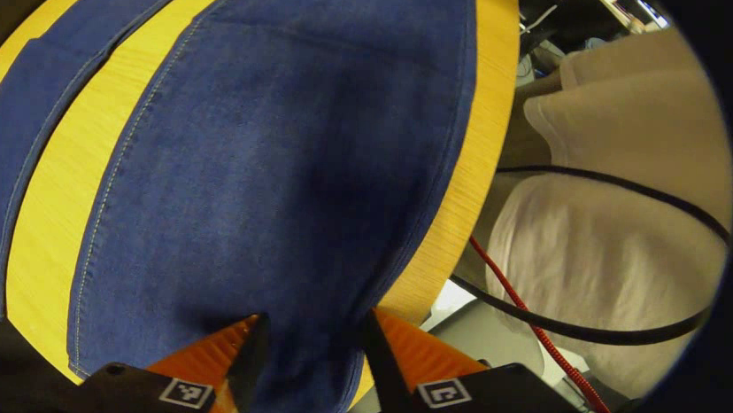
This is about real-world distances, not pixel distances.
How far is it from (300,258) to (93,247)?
12.8 centimetres

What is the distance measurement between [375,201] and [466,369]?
0.305 feet

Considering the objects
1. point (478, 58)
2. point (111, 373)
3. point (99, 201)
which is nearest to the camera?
point (111, 373)

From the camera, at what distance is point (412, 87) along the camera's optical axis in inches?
5.73

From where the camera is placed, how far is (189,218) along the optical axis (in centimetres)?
11.8

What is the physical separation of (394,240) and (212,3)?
0.225 m

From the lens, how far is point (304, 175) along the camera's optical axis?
0.427ft

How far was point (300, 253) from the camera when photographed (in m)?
0.126

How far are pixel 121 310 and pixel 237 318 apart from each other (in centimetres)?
7.5

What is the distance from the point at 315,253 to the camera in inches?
5.03

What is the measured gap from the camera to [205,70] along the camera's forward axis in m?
0.128

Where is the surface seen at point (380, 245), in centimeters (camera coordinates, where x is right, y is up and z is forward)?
(0.7, -2.1, 13.3)

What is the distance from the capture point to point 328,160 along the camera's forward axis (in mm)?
133

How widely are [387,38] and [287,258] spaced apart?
157 mm

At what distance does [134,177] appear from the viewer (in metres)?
0.115

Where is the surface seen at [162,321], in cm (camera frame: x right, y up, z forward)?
(-10.3, -7.1, 10.9)

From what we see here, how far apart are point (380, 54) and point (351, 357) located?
19.0 cm

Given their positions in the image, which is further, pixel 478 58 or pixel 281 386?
pixel 478 58

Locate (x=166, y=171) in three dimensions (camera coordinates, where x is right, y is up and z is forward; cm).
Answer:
(-10.1, 2.1, 11.8)

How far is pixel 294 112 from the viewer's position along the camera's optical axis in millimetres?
132

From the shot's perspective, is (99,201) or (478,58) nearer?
(99,201)

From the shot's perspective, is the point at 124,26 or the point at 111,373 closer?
the point at 111,373

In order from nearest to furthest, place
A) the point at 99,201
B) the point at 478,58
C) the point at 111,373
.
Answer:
1. the point at 111,373
2. the point at 99,201
3. the point at 478,58
